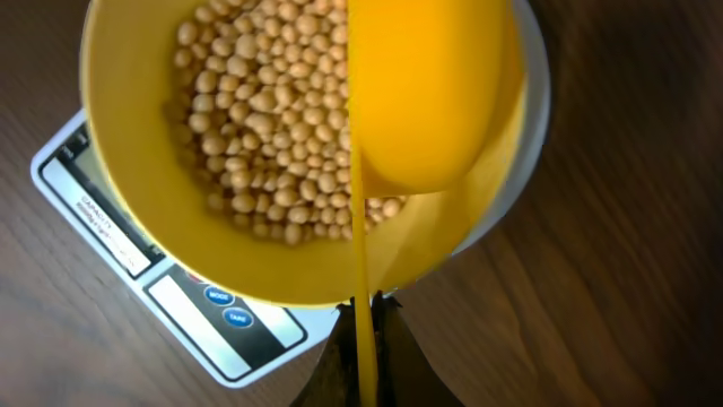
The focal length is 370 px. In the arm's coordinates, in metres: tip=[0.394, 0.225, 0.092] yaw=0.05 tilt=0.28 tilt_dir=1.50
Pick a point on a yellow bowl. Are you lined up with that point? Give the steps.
Yellow bowl: pixel (279, 275)
Where the gripper would land: (352, 240)
Gap right in the image ≈ -0.029 m
Gap up in the image ≈ -0.002 m
Image right, in the arm's axes = (cos(yaw), sin(yaw)) = (cos(0.05), sin(0.05)) = (0.999, 0.050)
Image up, in the arm's axes = (-sin(yaw), cos(yaw)) = (-0.050, 0.999)
Move = gap right × image right + gap up × image up = -0.029 × (0.999, 0.050) + (-0.002) × (-0.050, 0.999) = (-0.029, -0.003) m
Goal = tip + move = (0.394, 0.225) + (-0.029, -0.003) = (0.365, 0.222) m
Distance to move = √((-0.029)² + (-0.003)²) = 0.029 m
Lined up (within 0.02 m)? 0.029 ≥ 0.02, so no
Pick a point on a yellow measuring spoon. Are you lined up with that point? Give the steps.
Yellow measuring spoon: pixel (425, 43)
Where the gripper would land: (352, 240)
Gap right in the image ≈ 0.017 m
Gap up in the image ≈ 0.074 m
Image right, in the arm's axes = (cos(yaw), sin(yaw)) = (cos(0.05), sin(0.05)) = (0.999, 0.050)
Image up, in the arm's axes = (-sin(yaw), cos(yaw)) = (-0.050, 0.999)
Move = gap right × image right + gap up × image up = 0.017 × (0.999, 0.050) + 0.074 × (-0.050, 0.999) = (0.013, 0.075) m
Goal = tip + move = (0.394, 0.225) + (0.013, 0.075) = (0.407, 0.300) m
Distance to move = √(0.013² + 0.075²) = 0.076 m
Lined up (within 0.02 m)? 0.076 ≥ 0.02, so no
